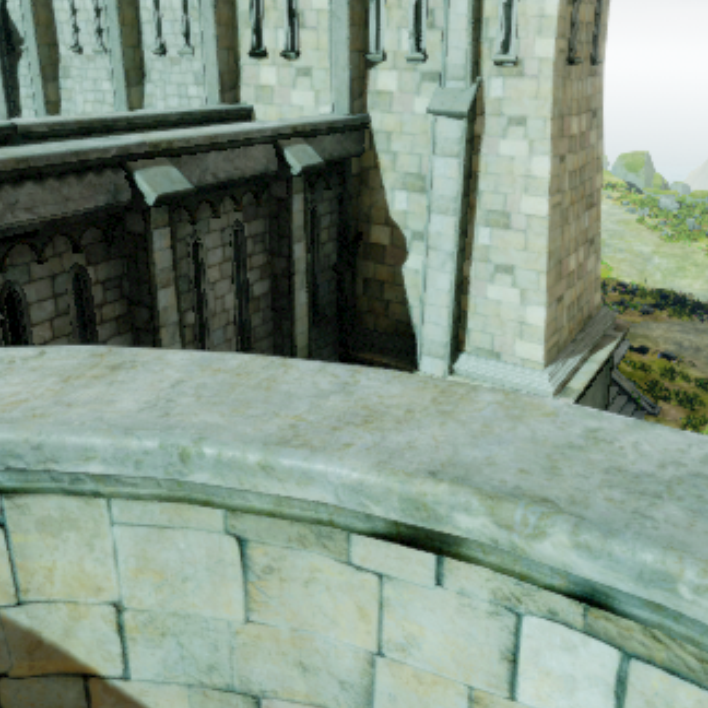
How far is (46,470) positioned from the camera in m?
2.88

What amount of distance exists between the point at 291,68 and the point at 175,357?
44.5ft

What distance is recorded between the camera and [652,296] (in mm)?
34083

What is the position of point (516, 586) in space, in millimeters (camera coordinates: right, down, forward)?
(575, 793, 2498)

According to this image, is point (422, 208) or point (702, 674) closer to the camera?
point (702, 674)

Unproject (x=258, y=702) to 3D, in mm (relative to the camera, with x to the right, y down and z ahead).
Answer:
(-395, 1486, 3277)

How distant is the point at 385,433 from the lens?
2681mm

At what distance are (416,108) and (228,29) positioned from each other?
17.0ft

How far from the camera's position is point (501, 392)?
9.74ft

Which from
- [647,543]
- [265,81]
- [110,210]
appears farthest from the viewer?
[265,81]

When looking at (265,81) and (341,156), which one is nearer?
(341,156)

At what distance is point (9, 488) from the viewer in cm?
292

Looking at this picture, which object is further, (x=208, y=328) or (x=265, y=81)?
(x=265, y=81)

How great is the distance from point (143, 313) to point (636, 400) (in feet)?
59.7

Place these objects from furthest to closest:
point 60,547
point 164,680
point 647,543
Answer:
point 164,680
point 60,547
point 647,543

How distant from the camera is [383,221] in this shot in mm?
15037

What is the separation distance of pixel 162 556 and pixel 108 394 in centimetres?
70

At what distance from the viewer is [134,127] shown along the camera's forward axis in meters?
13.7

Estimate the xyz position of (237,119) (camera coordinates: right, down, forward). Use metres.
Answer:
(-2.66, -5.47, 15.87)

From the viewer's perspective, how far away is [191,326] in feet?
40.0

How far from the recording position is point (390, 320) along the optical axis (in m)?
15.7

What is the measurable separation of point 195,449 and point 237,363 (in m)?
0.69

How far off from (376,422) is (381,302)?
13.0 meters
